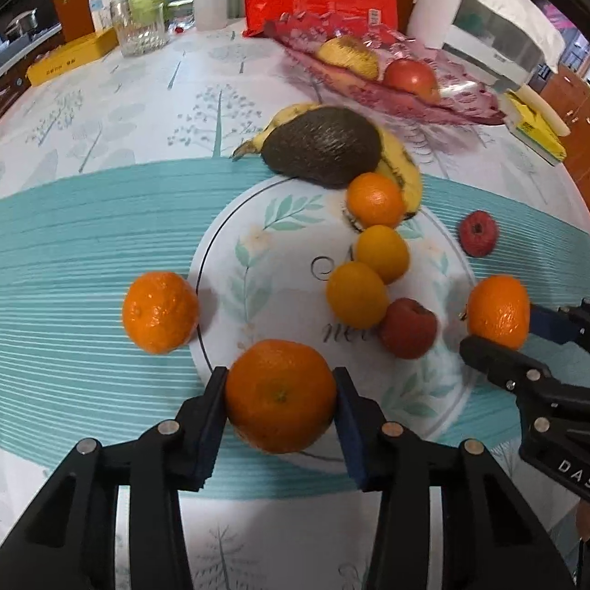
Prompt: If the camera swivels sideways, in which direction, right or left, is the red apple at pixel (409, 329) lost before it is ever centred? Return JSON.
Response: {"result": "left"}

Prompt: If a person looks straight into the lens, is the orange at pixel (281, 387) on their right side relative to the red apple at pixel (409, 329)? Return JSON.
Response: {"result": "yes"}

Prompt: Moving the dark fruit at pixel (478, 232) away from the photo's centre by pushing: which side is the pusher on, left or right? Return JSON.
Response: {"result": "left"}

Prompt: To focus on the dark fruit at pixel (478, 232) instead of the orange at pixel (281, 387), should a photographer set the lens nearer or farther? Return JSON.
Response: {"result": "farther"}

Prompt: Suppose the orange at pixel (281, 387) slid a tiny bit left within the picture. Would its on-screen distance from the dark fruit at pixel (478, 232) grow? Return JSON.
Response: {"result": "yes"}

